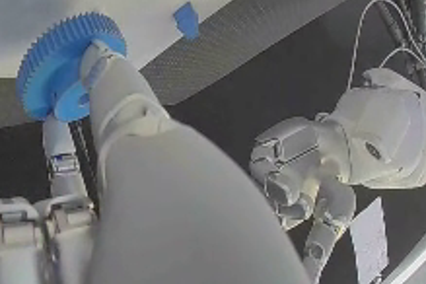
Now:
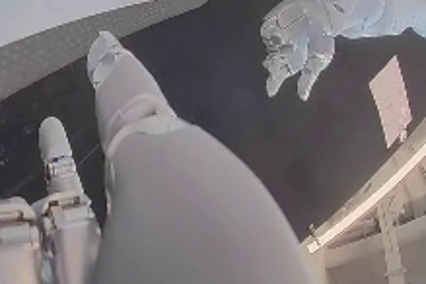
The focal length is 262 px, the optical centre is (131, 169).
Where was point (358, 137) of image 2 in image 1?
[330, 279]
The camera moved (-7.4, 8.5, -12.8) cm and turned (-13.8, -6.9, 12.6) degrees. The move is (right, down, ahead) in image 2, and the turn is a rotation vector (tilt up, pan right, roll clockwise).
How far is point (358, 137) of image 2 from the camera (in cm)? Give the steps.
Same point in image 1: (330, 279)
Lens distortion: too large to triangulate
Depth by eye ≈ 94.8 cm
